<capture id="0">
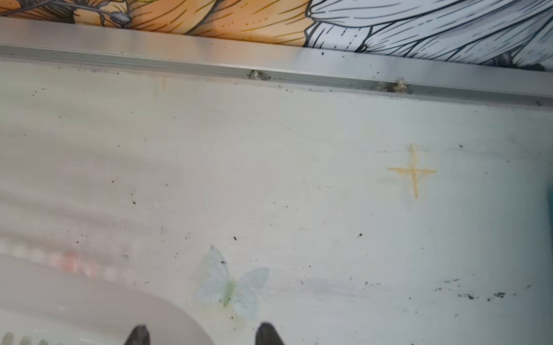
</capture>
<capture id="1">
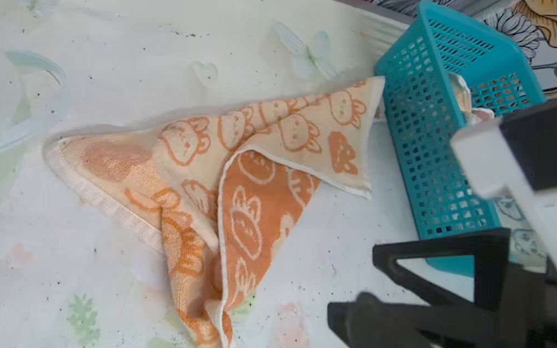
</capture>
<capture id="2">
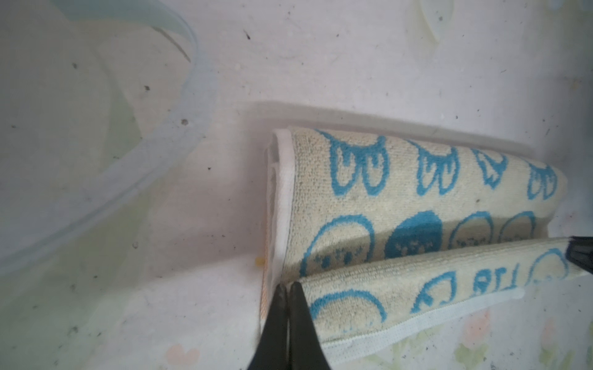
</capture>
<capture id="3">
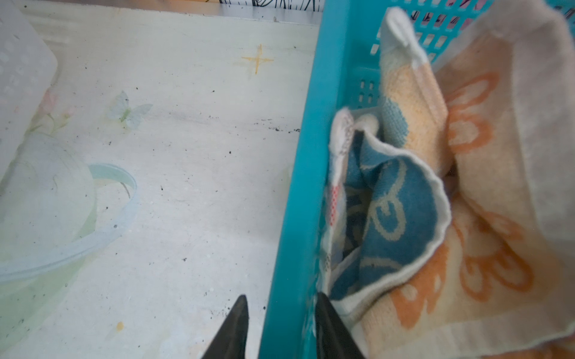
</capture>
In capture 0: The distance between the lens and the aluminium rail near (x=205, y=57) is 9 inches.
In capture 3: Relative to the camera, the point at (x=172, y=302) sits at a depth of 7 inches.
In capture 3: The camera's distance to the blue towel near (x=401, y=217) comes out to 4 inches.
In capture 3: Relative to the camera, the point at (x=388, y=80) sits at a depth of 4 inches.
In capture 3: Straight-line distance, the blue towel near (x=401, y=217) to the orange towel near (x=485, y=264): 2 inches.
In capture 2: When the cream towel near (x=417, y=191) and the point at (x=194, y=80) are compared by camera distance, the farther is the cream towel near (x=417, y=191).
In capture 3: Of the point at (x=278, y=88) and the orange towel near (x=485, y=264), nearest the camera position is the orange towel near (x=485, y=264).
